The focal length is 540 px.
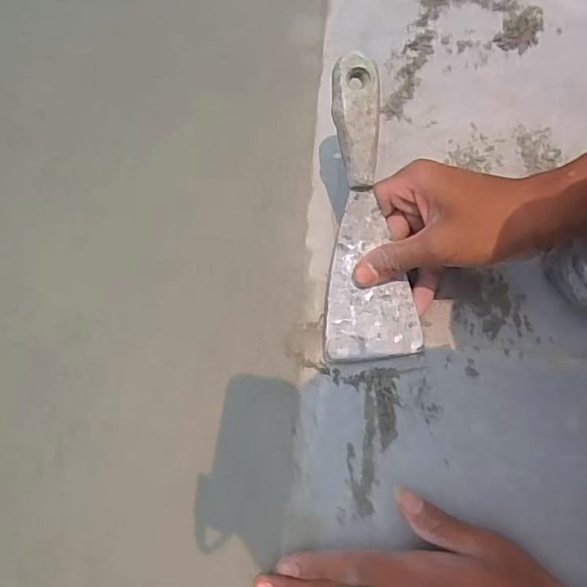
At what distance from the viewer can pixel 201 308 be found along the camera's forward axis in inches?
16.02

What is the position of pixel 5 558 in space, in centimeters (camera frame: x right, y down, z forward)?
(-19.1, 17.6, 35.8)

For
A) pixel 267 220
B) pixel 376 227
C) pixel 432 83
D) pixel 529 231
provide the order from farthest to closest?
pixel 432 83
pixel 267 220
pixel 376 227
pixel 529 231

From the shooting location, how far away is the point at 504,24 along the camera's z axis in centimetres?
49.3

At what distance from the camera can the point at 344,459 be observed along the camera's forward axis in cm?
36.9

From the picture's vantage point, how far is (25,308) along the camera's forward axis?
1.360ft

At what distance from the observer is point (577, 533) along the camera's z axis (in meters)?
0.357

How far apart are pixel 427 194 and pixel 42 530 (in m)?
0.338

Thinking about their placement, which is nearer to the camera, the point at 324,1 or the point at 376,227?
the point at 376,227

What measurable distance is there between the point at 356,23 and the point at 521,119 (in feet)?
0.562

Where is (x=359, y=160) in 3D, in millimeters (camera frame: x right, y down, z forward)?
(45, -91, 366)

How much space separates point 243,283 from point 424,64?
0.844 feet

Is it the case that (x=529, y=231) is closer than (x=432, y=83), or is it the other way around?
(x=529, y=231)

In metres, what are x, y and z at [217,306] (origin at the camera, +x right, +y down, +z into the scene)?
(-0.058, 0.010, 0.408)

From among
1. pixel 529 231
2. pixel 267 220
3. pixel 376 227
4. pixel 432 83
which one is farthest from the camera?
pixel 432 83

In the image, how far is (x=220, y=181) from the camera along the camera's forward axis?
42.7cm

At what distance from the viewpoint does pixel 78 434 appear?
379mm

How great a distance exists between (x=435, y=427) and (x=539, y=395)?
79 mm

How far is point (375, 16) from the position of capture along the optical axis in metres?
0.495

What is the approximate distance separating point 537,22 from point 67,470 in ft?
1.785

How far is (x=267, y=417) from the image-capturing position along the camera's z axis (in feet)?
1.237

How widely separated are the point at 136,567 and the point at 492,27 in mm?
527
